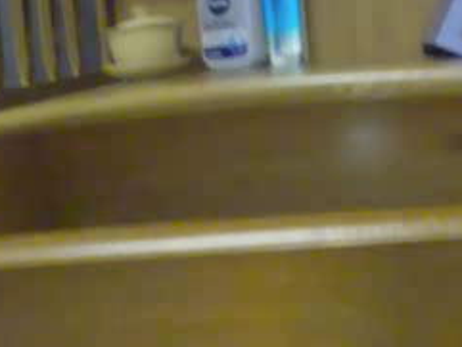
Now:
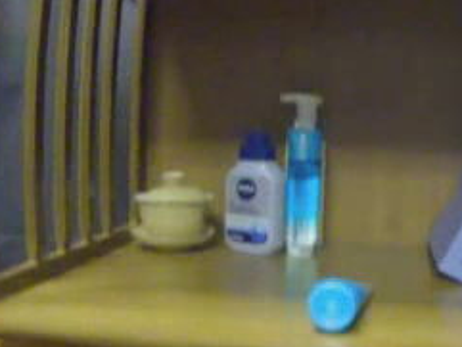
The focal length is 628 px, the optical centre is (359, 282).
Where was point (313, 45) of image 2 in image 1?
out of view
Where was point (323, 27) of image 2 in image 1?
out of view
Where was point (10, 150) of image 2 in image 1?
out of view
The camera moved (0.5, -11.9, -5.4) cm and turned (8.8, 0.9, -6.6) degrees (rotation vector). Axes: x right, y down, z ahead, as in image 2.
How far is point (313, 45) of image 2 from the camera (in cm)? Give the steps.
In image 1: out of view, so can't triangulate
Depth ≈ 67.0 cm
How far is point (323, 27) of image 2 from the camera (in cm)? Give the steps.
In image 1: out of view, so can't triangulate
Depth ≈ 66.4 cm
